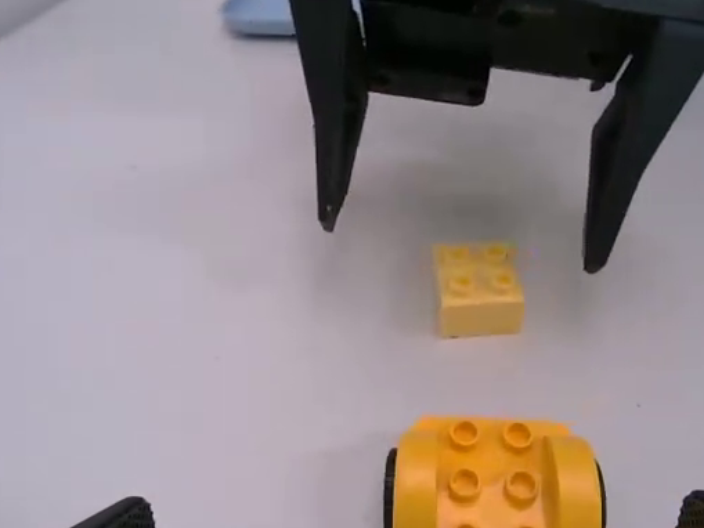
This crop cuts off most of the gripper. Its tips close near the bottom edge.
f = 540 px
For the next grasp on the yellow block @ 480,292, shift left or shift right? Right.
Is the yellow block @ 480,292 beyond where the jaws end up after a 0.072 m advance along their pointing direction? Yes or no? Yes.
